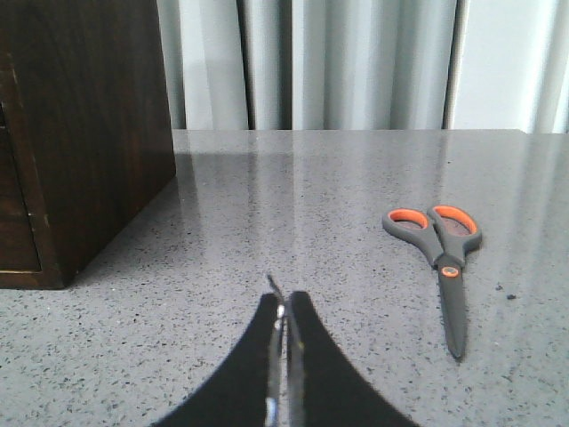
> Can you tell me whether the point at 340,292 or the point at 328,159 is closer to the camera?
The point at 340,292
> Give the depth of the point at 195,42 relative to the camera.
68.8 cm
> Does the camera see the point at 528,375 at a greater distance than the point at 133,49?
No
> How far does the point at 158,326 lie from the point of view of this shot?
26.2 cm
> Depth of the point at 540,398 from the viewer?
20.8 cm
